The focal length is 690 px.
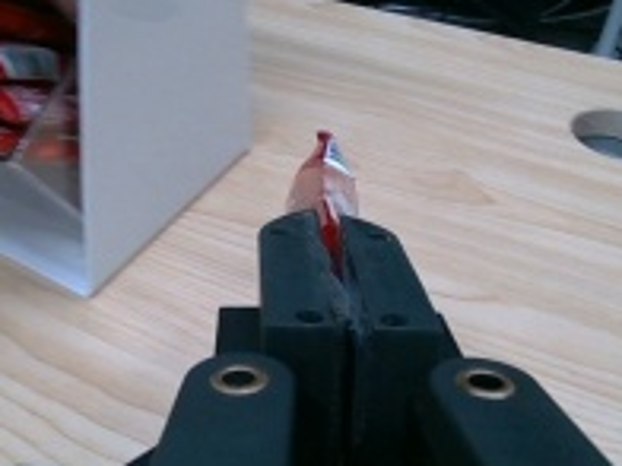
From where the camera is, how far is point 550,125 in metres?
0.385

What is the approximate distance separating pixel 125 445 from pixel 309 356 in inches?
6.82

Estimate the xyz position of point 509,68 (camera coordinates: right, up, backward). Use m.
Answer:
(0.120, 0.101, -0.433)

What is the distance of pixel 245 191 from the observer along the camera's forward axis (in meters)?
0.336

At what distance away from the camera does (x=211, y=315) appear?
0.903ft

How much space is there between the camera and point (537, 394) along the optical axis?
0.071 m

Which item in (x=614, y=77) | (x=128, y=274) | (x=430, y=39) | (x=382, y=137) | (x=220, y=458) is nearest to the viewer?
(x=220, y=458)

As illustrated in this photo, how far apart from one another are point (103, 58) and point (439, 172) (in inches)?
7.04

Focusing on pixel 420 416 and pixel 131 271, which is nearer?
pixel 420 416

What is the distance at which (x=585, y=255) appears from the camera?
308 millimetres

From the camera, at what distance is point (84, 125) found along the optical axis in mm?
243

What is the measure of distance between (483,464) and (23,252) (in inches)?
10.96

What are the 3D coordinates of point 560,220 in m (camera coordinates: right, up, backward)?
(0.114, 0.006, -0.326)

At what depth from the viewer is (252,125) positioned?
38.0cm

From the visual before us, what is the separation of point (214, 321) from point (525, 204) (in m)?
0.159

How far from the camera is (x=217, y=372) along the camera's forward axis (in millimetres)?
73

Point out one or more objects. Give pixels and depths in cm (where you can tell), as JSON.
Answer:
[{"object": "box", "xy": [160, 61], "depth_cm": 26.9}, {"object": "sachet", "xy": [325, 188]}]

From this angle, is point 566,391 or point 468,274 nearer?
point 566,391
